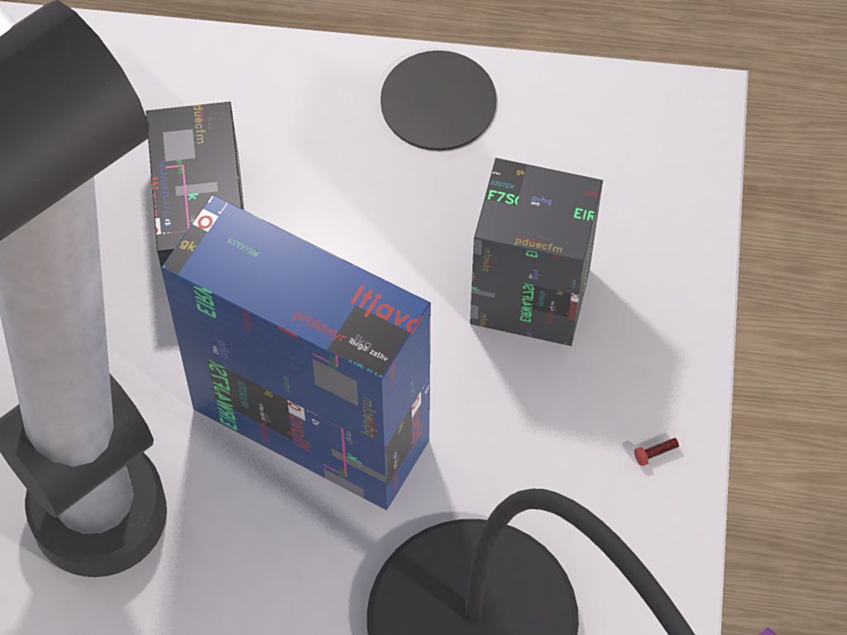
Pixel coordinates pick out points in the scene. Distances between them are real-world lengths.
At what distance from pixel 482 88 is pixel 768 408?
0.825 metres

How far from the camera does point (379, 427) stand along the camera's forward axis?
1368mm

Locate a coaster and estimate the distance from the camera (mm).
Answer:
[438, 100], 1645 mm

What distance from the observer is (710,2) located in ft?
8.537

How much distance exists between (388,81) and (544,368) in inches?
10.82

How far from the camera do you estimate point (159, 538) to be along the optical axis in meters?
1.476

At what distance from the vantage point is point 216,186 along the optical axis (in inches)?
60.02

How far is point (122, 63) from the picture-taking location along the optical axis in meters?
1.666

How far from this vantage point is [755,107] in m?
2.531

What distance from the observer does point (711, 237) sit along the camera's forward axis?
1.593 meters

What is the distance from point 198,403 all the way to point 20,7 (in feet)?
1.296

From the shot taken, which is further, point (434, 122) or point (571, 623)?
point (434, 122)

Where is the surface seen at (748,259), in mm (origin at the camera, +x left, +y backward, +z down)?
(-377, -2436, -68)

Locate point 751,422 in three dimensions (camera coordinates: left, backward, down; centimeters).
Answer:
(-36.5, -234.0, 11.7)

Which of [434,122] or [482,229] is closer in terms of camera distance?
[482,229]

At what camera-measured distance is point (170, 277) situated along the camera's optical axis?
1340 millimetres

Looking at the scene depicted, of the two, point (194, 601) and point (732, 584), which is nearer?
point (194, 601)

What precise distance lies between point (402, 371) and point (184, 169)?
0.943 feet
